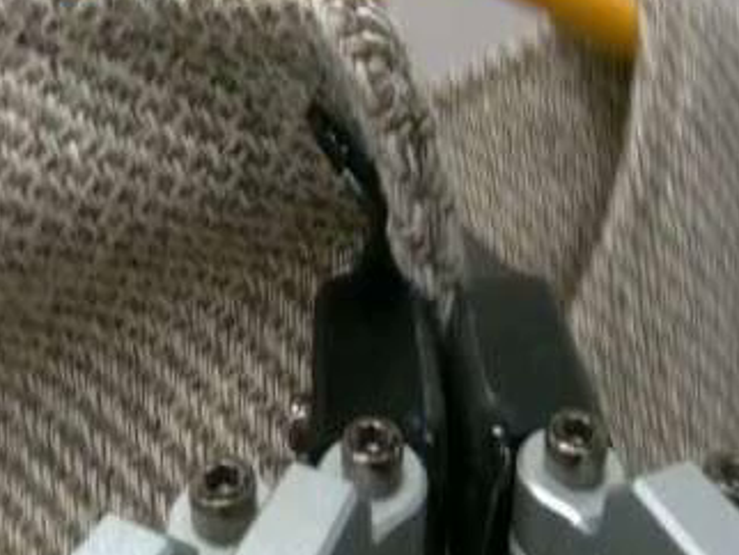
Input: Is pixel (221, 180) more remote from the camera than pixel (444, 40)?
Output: no
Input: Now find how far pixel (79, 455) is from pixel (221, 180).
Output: Approximately 5.1 cm.
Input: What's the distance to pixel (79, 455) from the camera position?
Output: Close to 14.6 cm.
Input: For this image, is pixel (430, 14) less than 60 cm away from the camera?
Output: no
